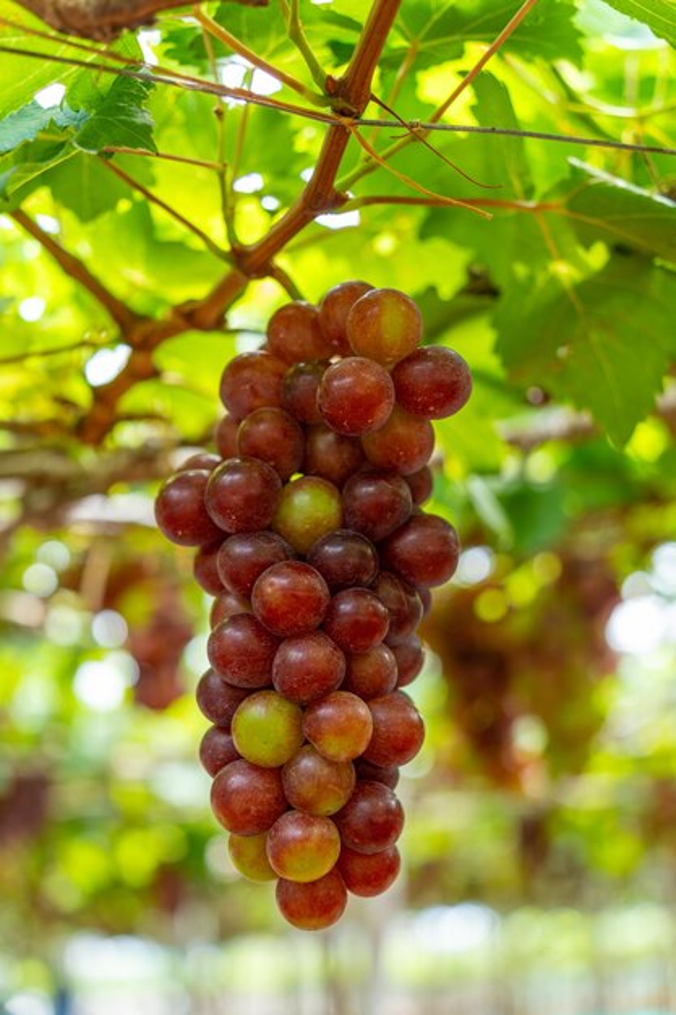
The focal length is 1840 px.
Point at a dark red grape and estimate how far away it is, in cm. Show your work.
Position in the image: (433, 383)
Opposite edges: (394, 383), (470, 381)
Apparent span = √((470 - 394)² + (383 - 381)²) = 76 px
True span ≈ 2.4 cm
Depth = focal length × true span / apparent span = 1840 × 2.4 / 76 = 58.1 cm
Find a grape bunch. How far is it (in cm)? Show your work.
Position in the image: (316, 589)
Opposite edges: (297, 925), (336, 287)
Apparent span = √((336 - 297)² + (925 - 287)²) = 639 px
True span ≈ 20.0 cm
Depth = focal length × true span / apparent span = 1840 × 20.0 / 639 = 57.6 cm
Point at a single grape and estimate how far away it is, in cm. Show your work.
Position in the image: (247, 798)
Opposite edges: (211, 787), (286, 808)
Apparent span = √((286 - 211)² + (808 - 787)²) = 78 px
True span ≈ 2.3 cm
Depth = focal length × true span / apparent span = 1840 × 2.3 / 78 = 54.3 cm
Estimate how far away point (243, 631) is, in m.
0.57
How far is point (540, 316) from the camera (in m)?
0.76
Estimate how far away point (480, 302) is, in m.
0.83
